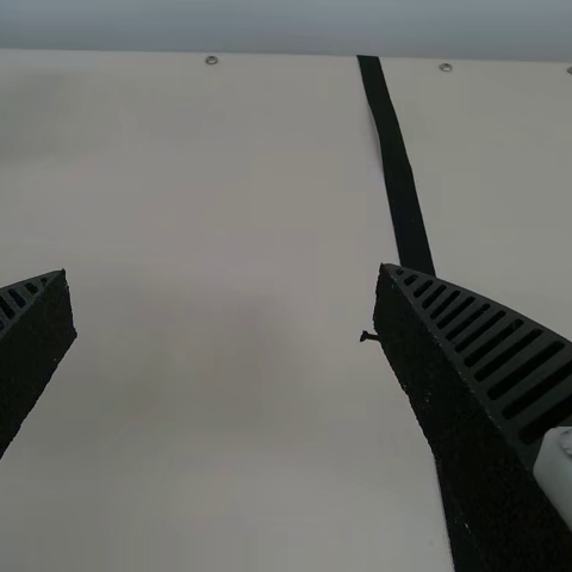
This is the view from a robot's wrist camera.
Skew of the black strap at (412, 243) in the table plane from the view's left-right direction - 89°
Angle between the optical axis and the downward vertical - 36°
